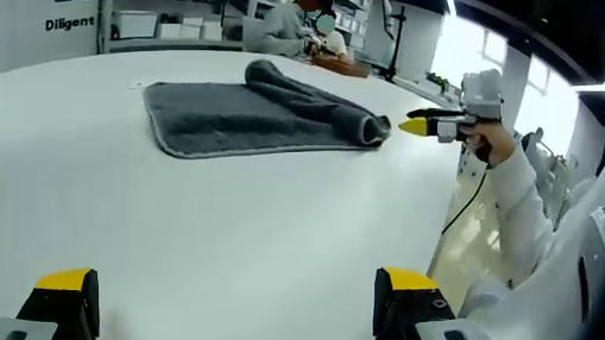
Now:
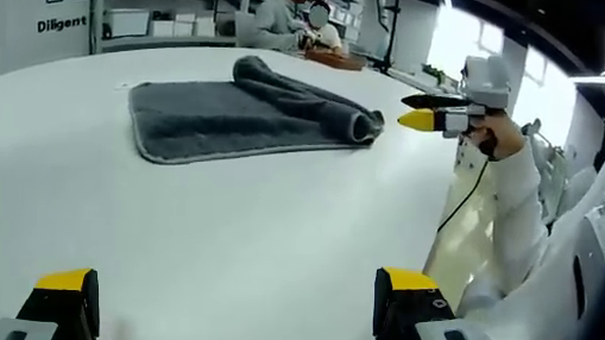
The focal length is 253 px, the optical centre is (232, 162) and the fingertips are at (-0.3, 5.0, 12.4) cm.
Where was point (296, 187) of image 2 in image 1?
[310, 184]
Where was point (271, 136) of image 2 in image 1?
[286, 135]
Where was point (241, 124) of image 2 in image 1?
[258, 123]
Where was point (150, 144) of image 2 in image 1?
[170, 139]
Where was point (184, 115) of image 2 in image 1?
[203, 114]
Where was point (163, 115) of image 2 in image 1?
[182, 113]
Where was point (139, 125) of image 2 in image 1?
[159, 122]
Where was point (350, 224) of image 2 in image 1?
[360, 221]
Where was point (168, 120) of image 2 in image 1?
[188, 118]
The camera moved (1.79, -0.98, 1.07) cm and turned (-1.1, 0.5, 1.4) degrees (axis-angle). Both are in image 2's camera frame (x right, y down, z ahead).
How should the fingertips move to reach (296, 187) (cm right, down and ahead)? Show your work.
Match in image 1: (310, 184)
Lens distortion: too large to triangulate
Estimated depth ≈ 26.4 cm
Right of the camera ≈ 6.9 cm
Down from the camera ≈ 2.7 cm
From the fingertips = (right, down, depth) − fingertips = (6.9, 2.7, 26.4) − (-0.3, 5.0, 12.4) = (7.2, -2.3, 14.0) cm
Between the fingers? no
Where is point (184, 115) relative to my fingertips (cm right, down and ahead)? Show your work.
Match in image 1: (203, 114)
Lens distortion: small
With the camera's turn undone = (203, 114) rotated by (1.1, -0.5, -1.4) degrees = (199, 110)
Shift in x = 199 − 184 = 15 px
Pixels from centre = 199 − 232 = -33 px
Depth = (focal length × move right − pixels from centre × move ahead) ÷ shift = (253 × 1.79 − (-33) × 1.07) ÷ 15 = (452.87 − (-35.31)) ÷ 15 = 488.18 ÷ 15 = 32.5 cm
Right of the camera = (x − centre x) × depth ÷ focal length = (184 − 232) × 32.5 ÷ 253 = -6.2 cm
Down from the camera = (y − centre y) × depth ÷ focal length = (115 − 162) × 32.5 ÷ 253 = -6.0 cm
From the fingertips = (right, down, depth) − fingertips = (-6.2, -6.0, 32.5) − (-0.3, 5.0, 12.4) = (-5.9, -11.0, 20.1) cm
Between the fingers? no
